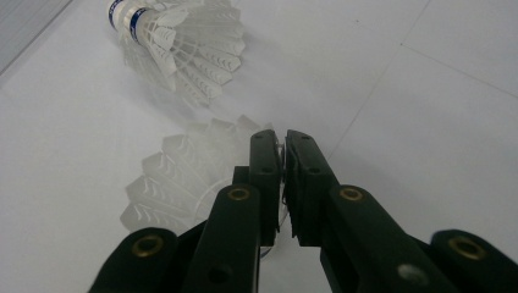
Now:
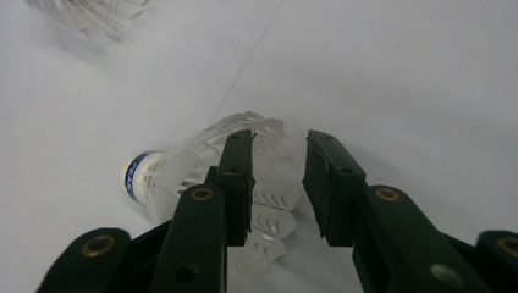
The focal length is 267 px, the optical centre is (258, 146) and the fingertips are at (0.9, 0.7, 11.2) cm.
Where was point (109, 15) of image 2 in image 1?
[199, 78]
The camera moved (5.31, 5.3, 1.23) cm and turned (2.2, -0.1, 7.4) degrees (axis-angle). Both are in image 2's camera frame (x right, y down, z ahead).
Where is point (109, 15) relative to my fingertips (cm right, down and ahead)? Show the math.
Same point in image 1: (199, 78)
Lens distortion: small
Without the rotation = (199, 78) rotated by (-2.2, 0.1, -7.4) degrees = (192, 97)
Parallax in x = 192 - 109 = 83 px
Pixels from centre = 192 - 258 = -66 px
Depth = (focal length * move right - pixels from centre * move ahead) / parallax = (267 * 5.31 - (-66) * 1.23) / 83 = (1417.77 - (-81.18)) / 83 = 1498.95 / 83 = 18.1 cm
Right of the camera ~ -10.3 cm
Down from the camera ~ -9.0 cm
From the fingertips = (right, down, depth) - fingertips = (-10.3, -9.0, 18.1) - (0.9, 0.7, 11.2) = (-11.2, -9.7, 6.9) cm
Would the fingertips close on that exact spot? no
